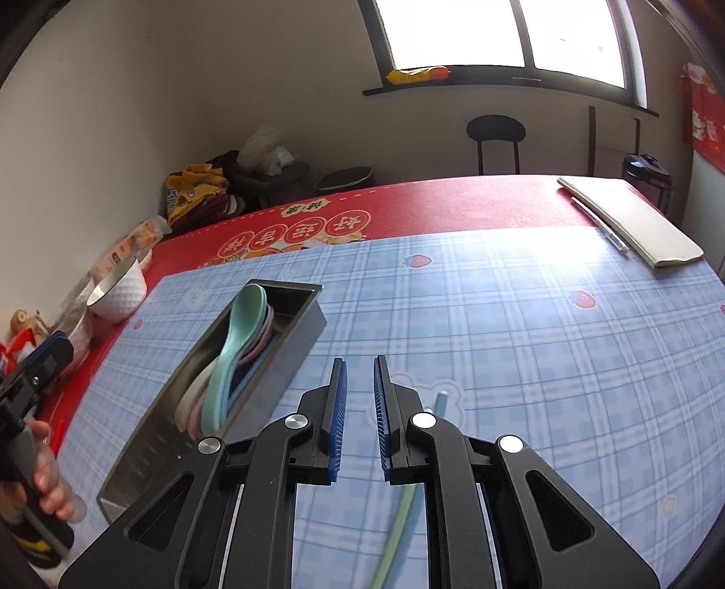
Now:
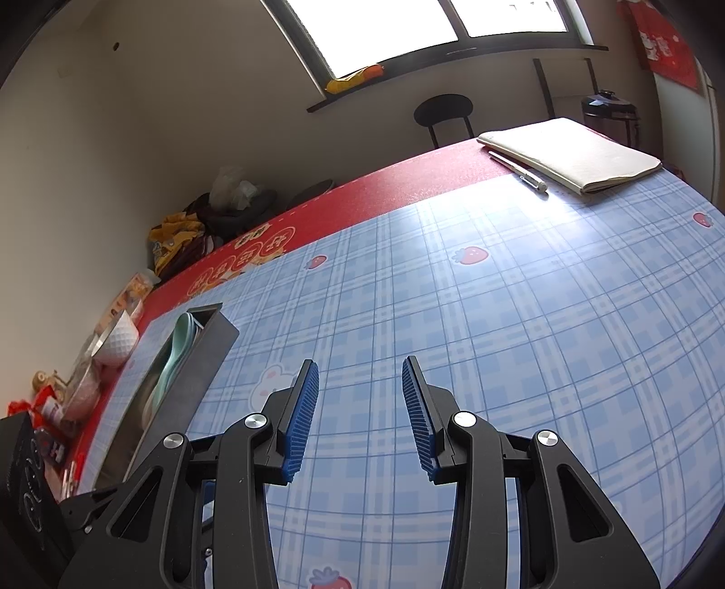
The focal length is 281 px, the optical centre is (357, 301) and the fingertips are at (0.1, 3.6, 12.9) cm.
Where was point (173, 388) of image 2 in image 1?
[248, 386]
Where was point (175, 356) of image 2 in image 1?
[238, 338]
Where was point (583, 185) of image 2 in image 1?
[657, 260]
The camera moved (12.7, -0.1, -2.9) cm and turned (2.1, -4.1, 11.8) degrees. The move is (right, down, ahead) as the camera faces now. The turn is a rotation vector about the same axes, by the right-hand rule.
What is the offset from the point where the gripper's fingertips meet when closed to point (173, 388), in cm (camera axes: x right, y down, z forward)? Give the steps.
Same point in image 1: (248, 386)
Lens distortion: too large to triangulate
Depth by eye ≈ 21.2 cm
Right of the camera ≈ -17.2 cm
Down from the camera ≈ 8.2 cm
From the fingertips = (right, down, depth) - fingertips = (-17.2, 8.2, 21.2) - (0.1, 3.6, 12.9) = (-17.3, 4.6, 8.3) cm
Between the fingers? no
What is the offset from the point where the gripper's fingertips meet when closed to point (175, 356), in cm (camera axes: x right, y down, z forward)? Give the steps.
Same point in image 1: (238, 338)
Lens distortion: too large to triangulate
Depth by eye ≈ 26.6 cm
Right of the camera ≈ -20.7 cm
Down from the camera ≈ 6.2 cm
From the fingertips = (right, down, depth) - fingertips = (-20.7, 6.2, 26.6) - (0.1, 3.6, 12.9) = (-20.8, 2.6, 13.7) cm
Between the fingers? no
